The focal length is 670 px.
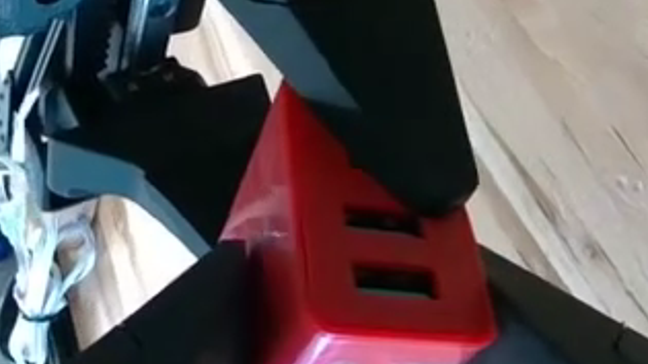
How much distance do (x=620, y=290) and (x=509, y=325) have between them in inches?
6.07

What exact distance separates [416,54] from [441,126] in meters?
0.011

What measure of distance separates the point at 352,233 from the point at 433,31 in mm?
34

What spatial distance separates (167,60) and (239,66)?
224 mm

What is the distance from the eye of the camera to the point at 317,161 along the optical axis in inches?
3.66

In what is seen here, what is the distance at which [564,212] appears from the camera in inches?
9.19

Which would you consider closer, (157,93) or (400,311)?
(400,311)

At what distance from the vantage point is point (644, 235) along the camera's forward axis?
21.2 cm

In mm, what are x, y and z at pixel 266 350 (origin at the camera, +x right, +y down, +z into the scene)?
(-8, 22, 89)

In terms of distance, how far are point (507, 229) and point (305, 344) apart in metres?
0.185

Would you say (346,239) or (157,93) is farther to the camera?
(157,93)

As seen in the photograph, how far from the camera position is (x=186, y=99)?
0.174m

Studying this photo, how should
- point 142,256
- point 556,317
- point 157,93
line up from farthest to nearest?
point 142,256, point 157,93, point 556,317

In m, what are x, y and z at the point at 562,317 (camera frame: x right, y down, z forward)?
(0.028, 0.016, 0.079)

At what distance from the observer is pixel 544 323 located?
7.7 cm

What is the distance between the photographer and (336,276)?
82 mm

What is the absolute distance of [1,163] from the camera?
0.535 metres

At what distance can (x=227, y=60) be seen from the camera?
0.406 m

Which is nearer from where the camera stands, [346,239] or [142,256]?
[346,239]

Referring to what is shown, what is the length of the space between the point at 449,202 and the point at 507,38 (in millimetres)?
178

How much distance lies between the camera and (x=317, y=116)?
0.316 ft

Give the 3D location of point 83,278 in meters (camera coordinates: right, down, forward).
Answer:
(-0.209, 0.084, 0.572)

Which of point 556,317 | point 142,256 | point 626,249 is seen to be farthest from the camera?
point 142,256
